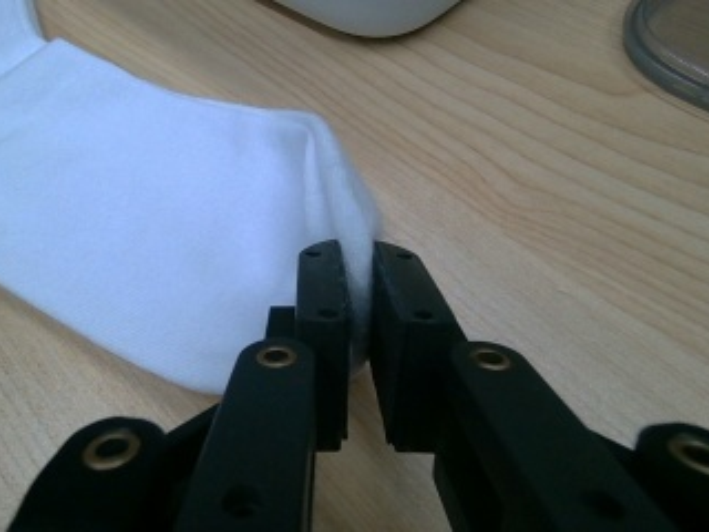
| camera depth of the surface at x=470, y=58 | 7.1 inches. |
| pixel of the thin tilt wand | Can't see any thin tilt wand. |
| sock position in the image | x=120, y=233 |
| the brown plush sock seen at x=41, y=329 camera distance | Not in this picture. |
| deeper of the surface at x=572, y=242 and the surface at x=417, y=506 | The surface at x=572, y=242. |
